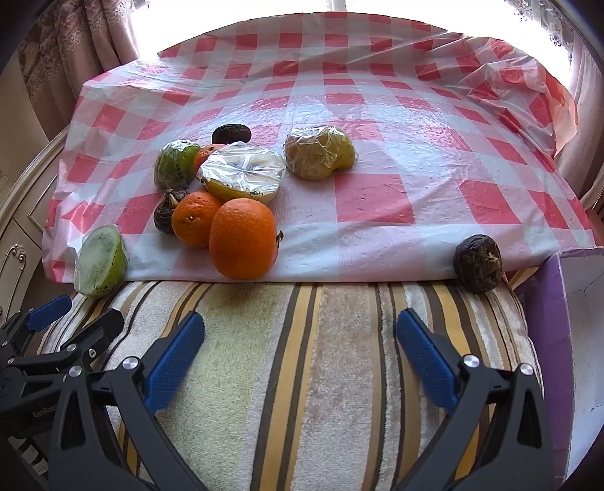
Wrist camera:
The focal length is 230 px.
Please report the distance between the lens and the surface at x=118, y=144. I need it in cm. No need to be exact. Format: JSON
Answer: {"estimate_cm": 30}
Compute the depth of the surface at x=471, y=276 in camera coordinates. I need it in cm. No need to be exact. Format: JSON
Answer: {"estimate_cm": 12}
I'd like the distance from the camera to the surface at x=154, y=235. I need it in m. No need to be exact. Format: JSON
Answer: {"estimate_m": 0.17}
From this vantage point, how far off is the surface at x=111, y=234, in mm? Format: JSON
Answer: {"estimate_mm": 138}
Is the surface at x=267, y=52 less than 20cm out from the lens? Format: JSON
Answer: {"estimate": false}
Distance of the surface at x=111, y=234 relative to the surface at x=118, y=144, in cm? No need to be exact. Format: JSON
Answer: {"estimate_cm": 31}
